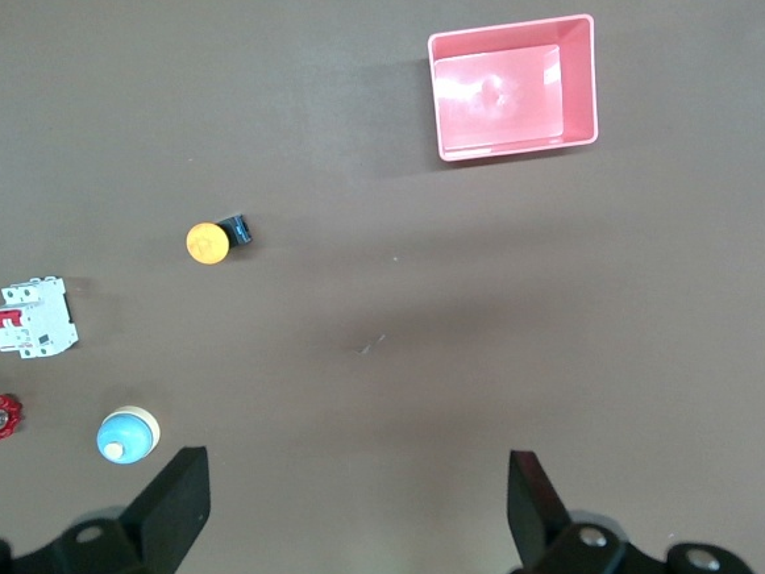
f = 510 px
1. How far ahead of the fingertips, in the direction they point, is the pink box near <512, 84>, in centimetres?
37.3 centimetres
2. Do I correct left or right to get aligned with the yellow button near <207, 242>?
left
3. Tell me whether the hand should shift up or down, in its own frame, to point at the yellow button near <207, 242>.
up
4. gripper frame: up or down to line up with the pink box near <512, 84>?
up
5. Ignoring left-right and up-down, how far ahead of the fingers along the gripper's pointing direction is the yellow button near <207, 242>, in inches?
12.4 inches
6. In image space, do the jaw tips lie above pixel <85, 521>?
yes
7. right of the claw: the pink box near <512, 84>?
yes
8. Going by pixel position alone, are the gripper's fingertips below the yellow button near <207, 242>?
yes
